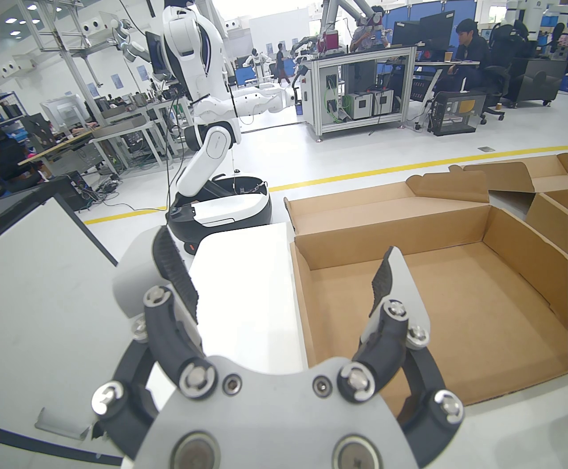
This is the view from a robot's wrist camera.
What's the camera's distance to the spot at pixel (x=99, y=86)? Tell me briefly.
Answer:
About 3.10 meters.
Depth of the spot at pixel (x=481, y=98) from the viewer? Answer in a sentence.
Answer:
Its depth is about 2.22 meters.
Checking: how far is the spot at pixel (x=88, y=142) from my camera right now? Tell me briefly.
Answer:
Approximately 2.81 meters.
